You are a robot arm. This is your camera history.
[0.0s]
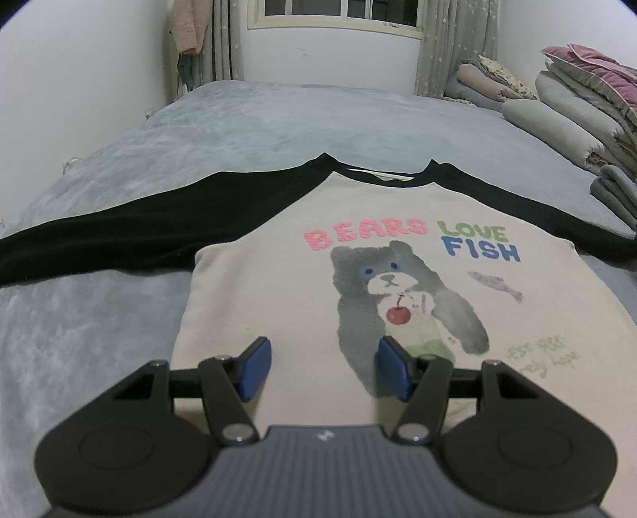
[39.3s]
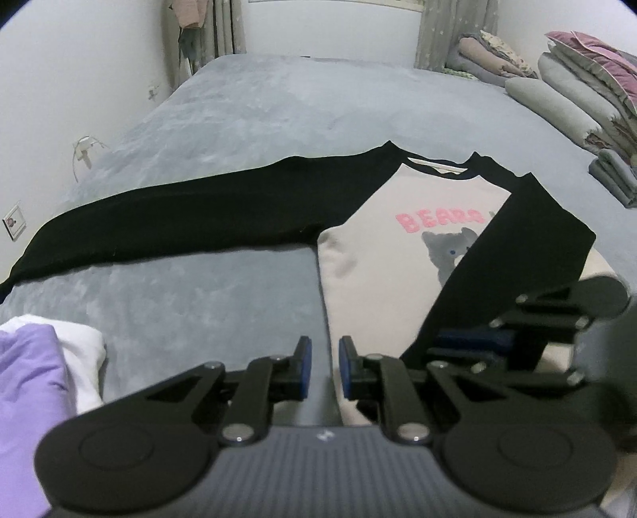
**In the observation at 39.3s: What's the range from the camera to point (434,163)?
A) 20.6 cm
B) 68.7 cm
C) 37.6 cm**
C) 37.6 cm

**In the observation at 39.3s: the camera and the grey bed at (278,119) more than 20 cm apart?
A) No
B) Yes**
B) Yes

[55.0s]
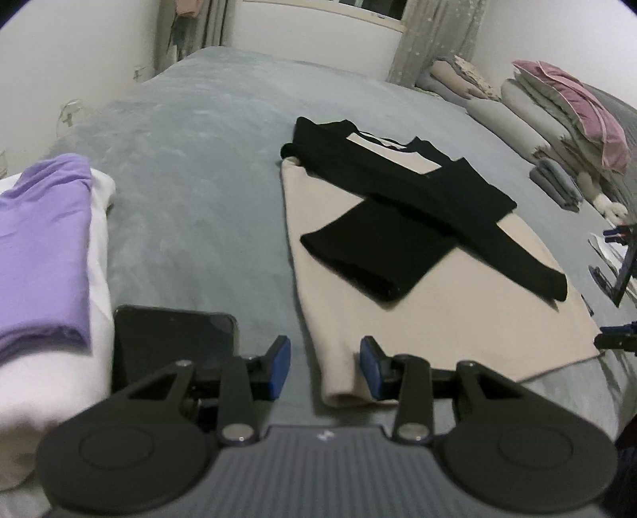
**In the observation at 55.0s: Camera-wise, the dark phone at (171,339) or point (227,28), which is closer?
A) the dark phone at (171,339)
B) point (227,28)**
A) the dark phone at (171,339)

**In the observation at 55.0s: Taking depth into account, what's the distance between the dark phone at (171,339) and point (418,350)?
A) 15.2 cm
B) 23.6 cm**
A) 15.2 cm

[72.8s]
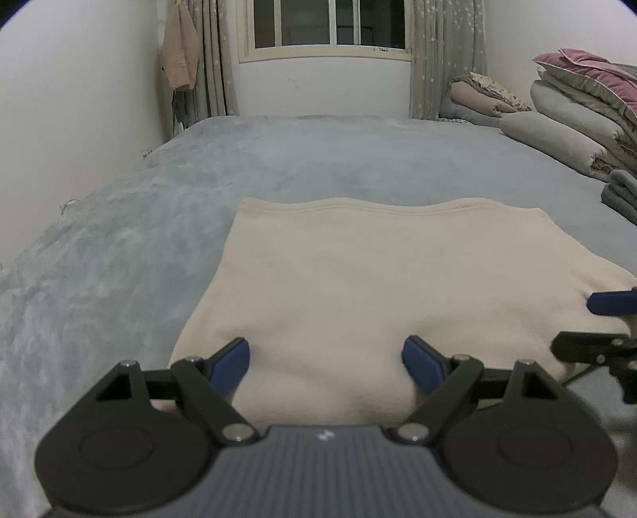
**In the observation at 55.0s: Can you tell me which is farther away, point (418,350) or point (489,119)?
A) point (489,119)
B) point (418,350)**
A) point (489,119)

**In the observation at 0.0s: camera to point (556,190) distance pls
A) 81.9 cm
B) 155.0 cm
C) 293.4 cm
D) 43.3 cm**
D) 43.3 cm

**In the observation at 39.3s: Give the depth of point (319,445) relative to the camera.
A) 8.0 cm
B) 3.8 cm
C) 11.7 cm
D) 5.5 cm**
D) 5.5 cm

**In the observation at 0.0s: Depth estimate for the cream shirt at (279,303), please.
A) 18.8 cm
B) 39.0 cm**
A) 18.8 cm

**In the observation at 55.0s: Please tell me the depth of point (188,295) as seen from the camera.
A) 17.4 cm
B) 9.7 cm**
A) 17.4 cm

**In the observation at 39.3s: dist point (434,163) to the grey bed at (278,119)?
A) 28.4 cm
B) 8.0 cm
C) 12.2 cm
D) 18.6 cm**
A) 28.4 cm

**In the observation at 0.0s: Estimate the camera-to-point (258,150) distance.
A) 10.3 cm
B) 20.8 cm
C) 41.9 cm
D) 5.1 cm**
C) 41.9 cm

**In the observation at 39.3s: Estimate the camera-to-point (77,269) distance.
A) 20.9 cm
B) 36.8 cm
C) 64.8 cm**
A) 20.9 cm

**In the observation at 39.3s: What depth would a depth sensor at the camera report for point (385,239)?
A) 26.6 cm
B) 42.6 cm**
A) 26.6 cm

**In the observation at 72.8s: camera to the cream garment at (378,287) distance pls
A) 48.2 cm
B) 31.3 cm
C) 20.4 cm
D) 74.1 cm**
C) 20.4 cm

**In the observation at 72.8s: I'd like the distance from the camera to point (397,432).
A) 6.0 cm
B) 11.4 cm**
A) 6.0 cm

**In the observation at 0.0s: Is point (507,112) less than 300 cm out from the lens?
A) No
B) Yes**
B) Yes

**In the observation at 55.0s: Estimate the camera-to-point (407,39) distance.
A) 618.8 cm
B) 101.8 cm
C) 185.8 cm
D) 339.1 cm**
C) 185.8 cm

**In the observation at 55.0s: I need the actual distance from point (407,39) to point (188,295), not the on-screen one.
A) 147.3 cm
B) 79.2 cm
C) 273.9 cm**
C) 273.9 cm

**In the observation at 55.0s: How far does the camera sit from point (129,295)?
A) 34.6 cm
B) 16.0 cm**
B) 16.0 cm

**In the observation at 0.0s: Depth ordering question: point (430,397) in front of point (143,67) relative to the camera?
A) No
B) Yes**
B) Yes

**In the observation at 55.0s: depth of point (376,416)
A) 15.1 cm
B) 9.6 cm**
A) 15.1 cm

